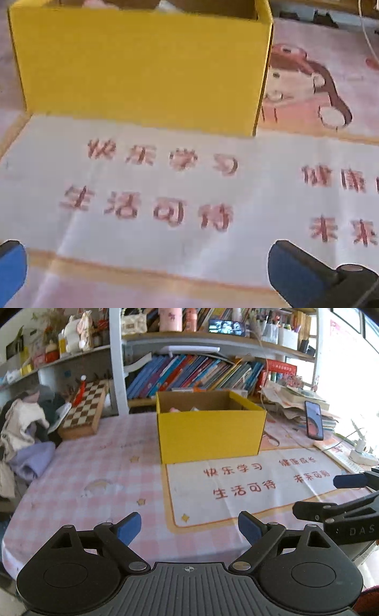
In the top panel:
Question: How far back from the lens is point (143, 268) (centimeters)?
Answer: 26.3 centimeters.

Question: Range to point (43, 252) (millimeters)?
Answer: 265 millimeters.

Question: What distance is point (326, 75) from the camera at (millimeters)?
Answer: 503 millimeters.

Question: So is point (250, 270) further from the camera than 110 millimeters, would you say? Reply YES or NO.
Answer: YES.

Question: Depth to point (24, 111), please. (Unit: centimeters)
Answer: 39.5 centimeters.

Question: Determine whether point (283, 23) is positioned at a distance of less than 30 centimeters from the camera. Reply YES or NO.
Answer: NO.

